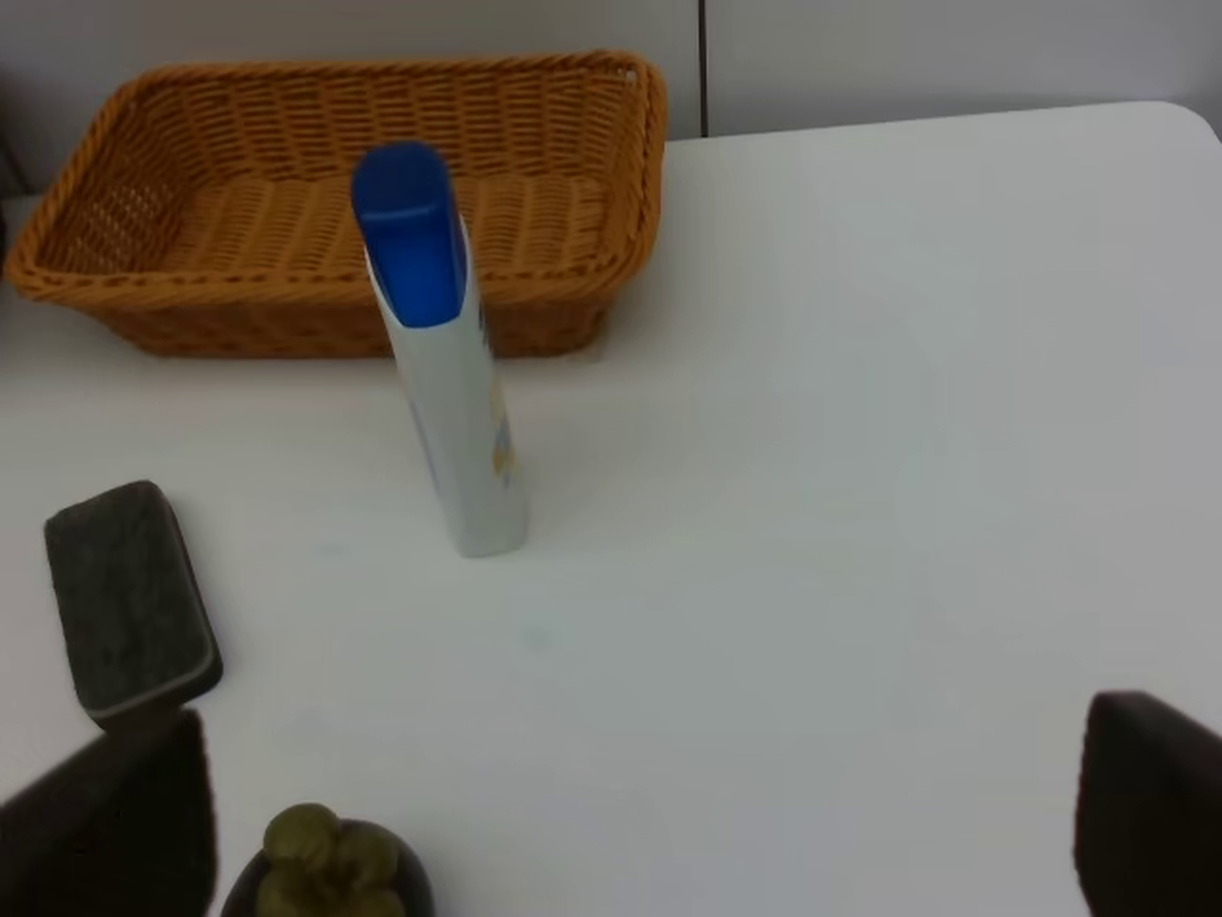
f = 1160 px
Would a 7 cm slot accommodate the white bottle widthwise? yes
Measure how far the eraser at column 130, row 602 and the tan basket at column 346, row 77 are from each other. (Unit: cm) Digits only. 31.4
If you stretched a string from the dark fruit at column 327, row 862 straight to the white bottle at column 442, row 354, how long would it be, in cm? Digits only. 15.8
